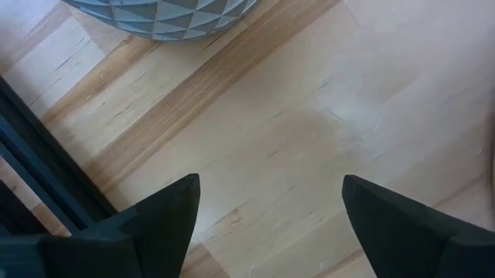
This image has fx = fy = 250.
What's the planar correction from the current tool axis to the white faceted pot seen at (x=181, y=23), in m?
Left: 0.041 m; up: 0.068 m
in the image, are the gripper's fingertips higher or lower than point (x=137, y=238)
Higher
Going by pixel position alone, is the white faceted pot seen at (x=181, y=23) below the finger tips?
No
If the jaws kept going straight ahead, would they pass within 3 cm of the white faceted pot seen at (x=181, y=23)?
No
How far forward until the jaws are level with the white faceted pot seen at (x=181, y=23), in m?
About 0.029 m
